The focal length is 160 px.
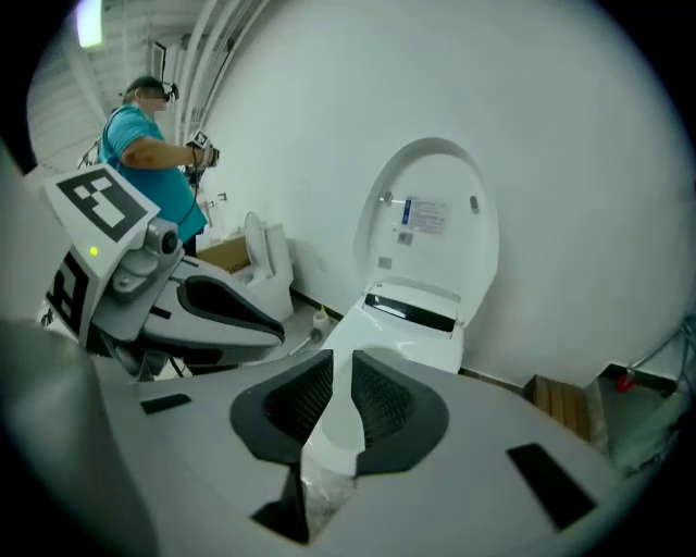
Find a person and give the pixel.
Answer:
(151, 151)

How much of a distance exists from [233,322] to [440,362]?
0.523 m

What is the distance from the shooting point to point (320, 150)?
28.74 inches

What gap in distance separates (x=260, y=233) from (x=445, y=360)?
1.148 metres

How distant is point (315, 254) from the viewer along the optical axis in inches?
40.97

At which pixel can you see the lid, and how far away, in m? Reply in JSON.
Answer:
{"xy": [435, 217], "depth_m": 0.459}

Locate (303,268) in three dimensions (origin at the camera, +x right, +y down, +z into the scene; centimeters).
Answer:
(-31.5, -4.0, 119.4)

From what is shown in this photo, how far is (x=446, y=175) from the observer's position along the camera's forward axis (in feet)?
1.333

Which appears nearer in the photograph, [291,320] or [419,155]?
[419,155]

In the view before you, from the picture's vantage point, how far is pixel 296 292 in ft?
4.640

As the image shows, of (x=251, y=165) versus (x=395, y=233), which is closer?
(x=395, y=233)

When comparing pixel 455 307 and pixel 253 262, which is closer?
pixel 455 307

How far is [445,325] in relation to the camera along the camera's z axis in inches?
17.35

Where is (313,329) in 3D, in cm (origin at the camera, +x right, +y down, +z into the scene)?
(-23.0, 38.9, 110.8)

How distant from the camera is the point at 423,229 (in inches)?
19.20

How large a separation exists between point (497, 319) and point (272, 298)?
1272mm

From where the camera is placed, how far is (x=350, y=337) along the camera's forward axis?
0.559 meters

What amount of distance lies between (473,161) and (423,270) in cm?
35.9

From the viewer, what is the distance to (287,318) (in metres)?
1.270
